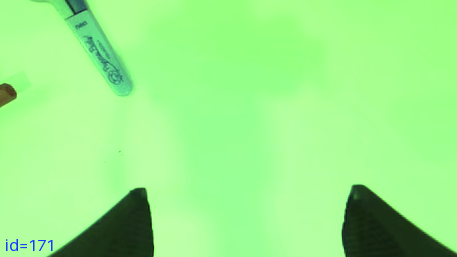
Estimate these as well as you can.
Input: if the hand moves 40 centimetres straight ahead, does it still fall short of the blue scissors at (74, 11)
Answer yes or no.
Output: No.
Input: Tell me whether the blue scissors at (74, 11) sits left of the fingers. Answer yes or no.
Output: Yes.
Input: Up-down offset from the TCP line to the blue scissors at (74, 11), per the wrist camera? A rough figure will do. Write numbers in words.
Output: Up: three centimetres.
